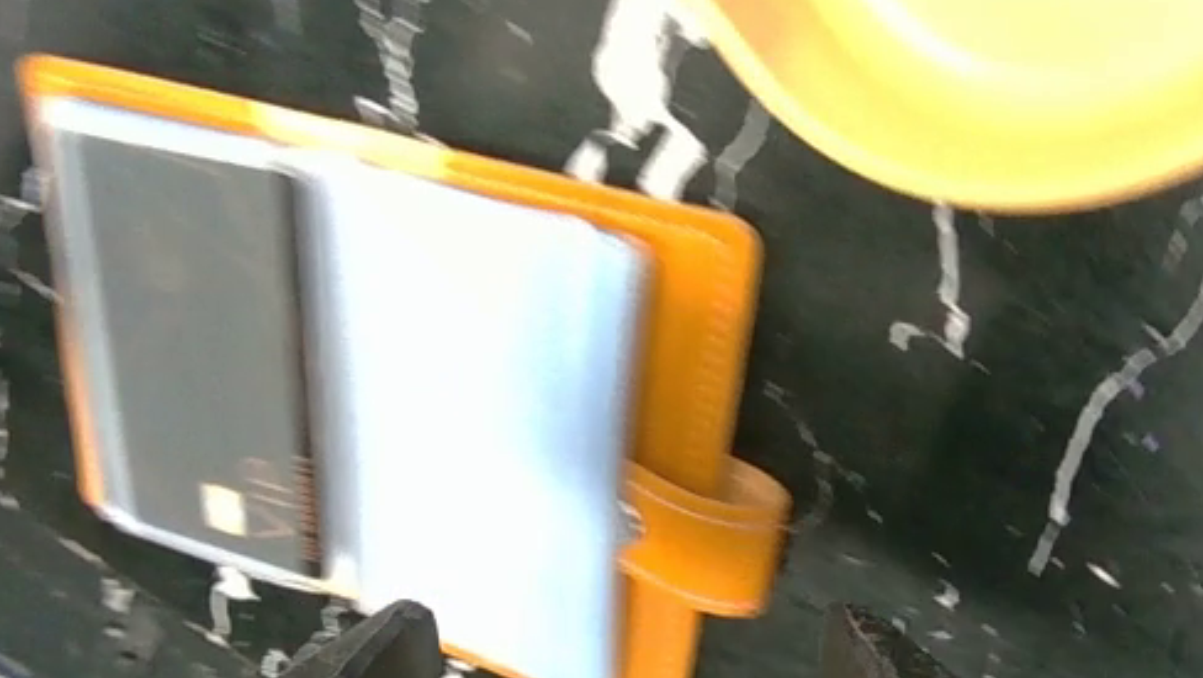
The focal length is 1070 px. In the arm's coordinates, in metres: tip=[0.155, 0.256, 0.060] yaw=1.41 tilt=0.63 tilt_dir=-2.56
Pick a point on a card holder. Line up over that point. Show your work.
Card holder: pixel (664, 257)
Going straight down, the gripper lands at: (721, 527)
Offset right in the picture: about -0.014 m
Offset up in the picture: about 0.042 m
Picture right, in the arm's axes = (cos(yaw), sin(yaw)) = (cos(1.41), sin(1.41)) = (0.160, 0.987)
Picture up, in the arm's axes = (-sin(yaw), cos(yaw)) = (-0.987, 0.160)
Move = offset right * picture right + offset up * picture up = -0.014 * (0.160, 0.987) + 0.042 * (-0.987, 0.160) = (-0.044, -0.007) m
Goal = tip + move = (0.155, 0.256) + (-0.044, -0.007) = (0.111, 0.249) m
Distance to move = sqrt((-0.044)^2 + (-0.007)^2) = 0.045 m
Lined up before moving (within 0.02 m)? 0.045 >= 0.02, so no
